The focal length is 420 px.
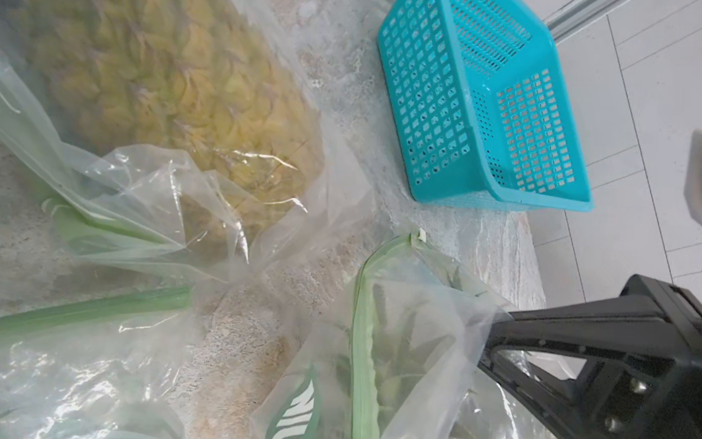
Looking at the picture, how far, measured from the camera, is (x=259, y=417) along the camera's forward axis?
0.250 metres

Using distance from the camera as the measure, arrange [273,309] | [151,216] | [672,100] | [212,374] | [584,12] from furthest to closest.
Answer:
[584,12]
[672,100]
[273,309]
[212,374]
[151,216]

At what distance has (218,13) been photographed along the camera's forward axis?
0.214 meters

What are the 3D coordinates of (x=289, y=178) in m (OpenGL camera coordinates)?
(-0.031, 0.017, -0.214)

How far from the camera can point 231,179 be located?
18.9 centimetres

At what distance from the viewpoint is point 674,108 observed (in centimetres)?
61.9

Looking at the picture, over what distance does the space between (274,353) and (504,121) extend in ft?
1.794

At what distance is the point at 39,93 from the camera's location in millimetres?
167

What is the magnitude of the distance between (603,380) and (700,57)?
629 mm

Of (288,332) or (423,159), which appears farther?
(423,159)

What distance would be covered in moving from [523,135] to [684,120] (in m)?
0.215

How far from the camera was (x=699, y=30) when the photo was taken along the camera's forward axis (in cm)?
60.8

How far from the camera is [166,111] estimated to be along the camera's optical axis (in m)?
0.181

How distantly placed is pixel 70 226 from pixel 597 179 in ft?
2.360

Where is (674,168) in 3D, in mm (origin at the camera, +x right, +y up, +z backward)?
(468, 65, -611)

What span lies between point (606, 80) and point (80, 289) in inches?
29.35

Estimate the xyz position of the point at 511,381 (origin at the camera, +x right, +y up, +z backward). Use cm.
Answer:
(7.6, -7.3, -18.7)

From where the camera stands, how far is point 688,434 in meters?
0.140

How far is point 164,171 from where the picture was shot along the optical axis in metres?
0.166

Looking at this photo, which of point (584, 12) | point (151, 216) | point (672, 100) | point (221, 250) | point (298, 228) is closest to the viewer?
point (151, 216)

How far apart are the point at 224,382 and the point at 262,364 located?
3.0cm

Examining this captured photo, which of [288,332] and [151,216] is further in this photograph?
[288,332]

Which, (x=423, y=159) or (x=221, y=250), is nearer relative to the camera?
(x=221, y=250)
